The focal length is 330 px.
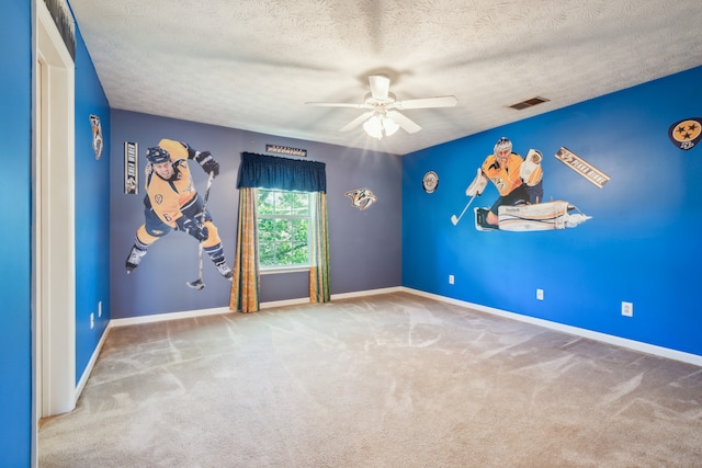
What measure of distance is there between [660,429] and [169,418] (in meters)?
2.94

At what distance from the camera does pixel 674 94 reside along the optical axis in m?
3.03

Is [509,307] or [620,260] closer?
[620,260]

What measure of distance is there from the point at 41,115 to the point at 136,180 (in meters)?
2.24

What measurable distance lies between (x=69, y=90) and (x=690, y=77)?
4.84 metres

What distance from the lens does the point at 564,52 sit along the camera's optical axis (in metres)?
2.63

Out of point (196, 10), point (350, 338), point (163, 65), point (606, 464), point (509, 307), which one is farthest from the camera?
point (509, 307)

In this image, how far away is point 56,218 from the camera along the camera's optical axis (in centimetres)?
205

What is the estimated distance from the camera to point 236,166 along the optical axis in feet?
15.5

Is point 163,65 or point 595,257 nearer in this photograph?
point 163,65

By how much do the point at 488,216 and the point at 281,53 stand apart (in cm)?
342

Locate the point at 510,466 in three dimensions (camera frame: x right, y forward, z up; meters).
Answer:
(0.79, 1.65, -1.15)

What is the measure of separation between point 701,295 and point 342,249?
4.21 m

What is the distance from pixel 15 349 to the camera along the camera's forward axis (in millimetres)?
1299

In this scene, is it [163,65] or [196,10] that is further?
[163,65]

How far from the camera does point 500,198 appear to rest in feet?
14.8

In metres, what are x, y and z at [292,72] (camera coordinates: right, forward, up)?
(-0.53, 2.99, 1.45)

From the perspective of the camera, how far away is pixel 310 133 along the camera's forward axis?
4871mm

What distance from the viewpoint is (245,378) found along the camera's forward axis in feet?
8.52

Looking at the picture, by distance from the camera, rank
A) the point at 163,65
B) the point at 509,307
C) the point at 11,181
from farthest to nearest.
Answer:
the point at 509,307 > the point at 163,65 > the point at 11,181

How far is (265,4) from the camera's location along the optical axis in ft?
6.86

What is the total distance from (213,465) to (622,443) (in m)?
2.18

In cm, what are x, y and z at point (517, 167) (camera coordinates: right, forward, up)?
(215, 431, 86)
